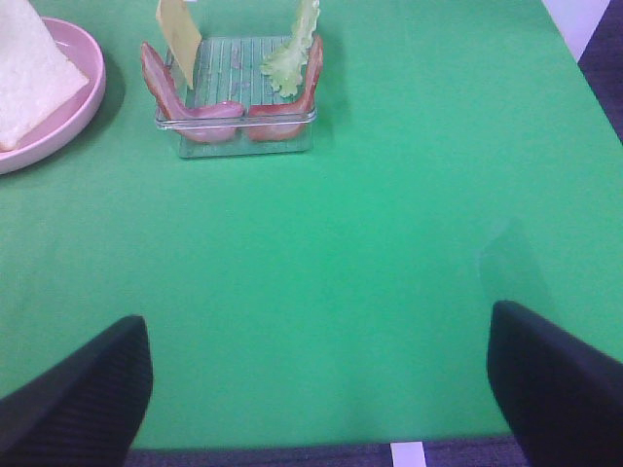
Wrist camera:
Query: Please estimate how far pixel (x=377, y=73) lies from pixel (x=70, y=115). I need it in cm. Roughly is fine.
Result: Approx. 30 cm
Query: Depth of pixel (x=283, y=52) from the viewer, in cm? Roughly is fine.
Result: Approx. 51 cm
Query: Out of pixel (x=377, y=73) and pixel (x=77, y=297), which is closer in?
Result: Pixel (x=77, y=297)
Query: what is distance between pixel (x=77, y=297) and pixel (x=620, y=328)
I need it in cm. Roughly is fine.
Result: Approx. 38 cm
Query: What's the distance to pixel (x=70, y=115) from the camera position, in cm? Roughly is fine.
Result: Approx. 46 cm
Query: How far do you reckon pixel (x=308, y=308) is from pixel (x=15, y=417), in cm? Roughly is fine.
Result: Approx. 28 cm
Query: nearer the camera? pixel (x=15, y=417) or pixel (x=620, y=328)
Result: Pixel (x=15, y=417)
